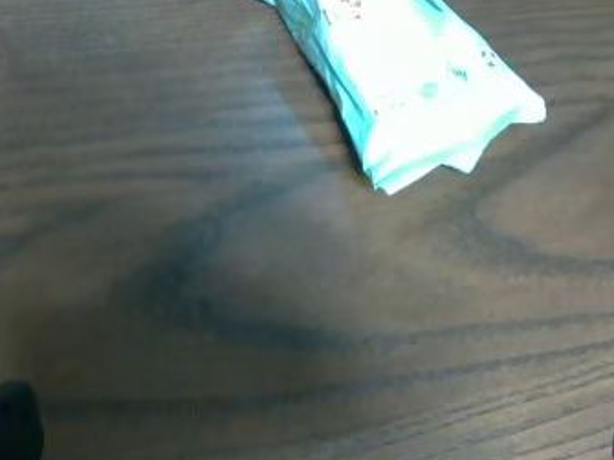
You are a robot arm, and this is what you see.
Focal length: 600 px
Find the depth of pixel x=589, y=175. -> ~23.8cm
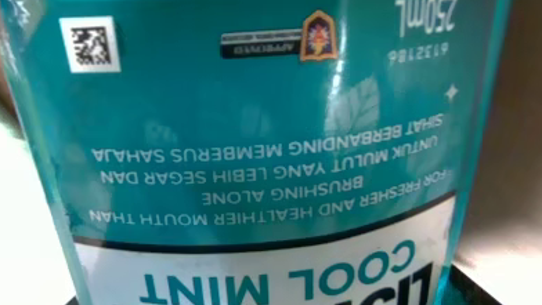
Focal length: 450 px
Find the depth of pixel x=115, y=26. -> ~4.7cm
